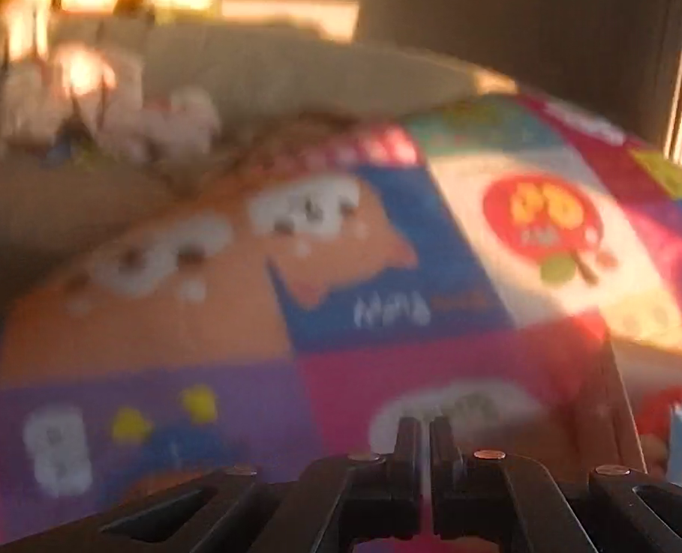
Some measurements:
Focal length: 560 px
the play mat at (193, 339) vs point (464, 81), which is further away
Point (464, 81).

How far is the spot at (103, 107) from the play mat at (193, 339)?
31.8 inches.

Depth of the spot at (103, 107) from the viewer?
38.2 inches.

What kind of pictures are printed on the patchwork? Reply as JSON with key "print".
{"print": "cartoon faces"}

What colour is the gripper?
Black

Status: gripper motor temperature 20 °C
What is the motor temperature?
20 °C

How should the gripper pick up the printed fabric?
Pinch a fold or edge gently and lift slowly so it doesn't snag.

